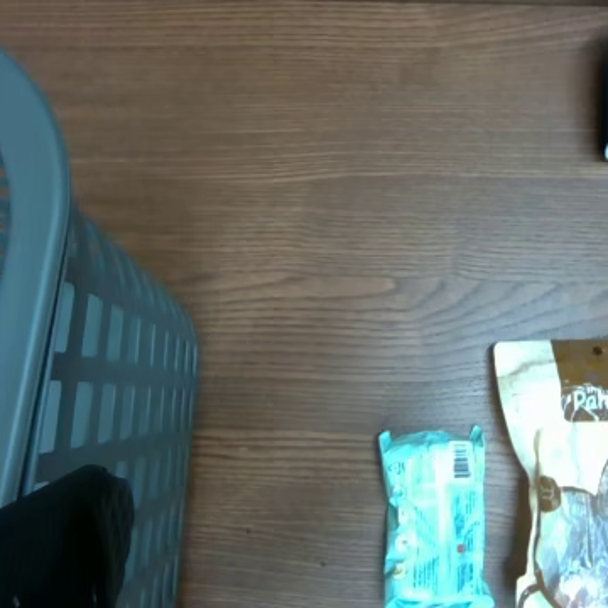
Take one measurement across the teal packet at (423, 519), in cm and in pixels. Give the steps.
Physical span: about 6.8 cm
Edges: (387, 521), (483, 517)
Span in pixels = sqrt((483 - 387)^2 + (521 - 517)^2) = 96 px
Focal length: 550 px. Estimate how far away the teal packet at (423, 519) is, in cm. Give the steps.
Depth = focal length * physical span / span in pixels = 550 * 6.8 / 96 = 39.0 cm
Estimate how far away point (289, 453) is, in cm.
41.8
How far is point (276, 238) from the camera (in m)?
0.449
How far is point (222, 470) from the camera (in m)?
0.417
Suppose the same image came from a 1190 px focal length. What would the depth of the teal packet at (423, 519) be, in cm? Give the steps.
Depth = focal length * physical span / span in pixels = 1190 * 6.8 / 96 = 84.3 cm
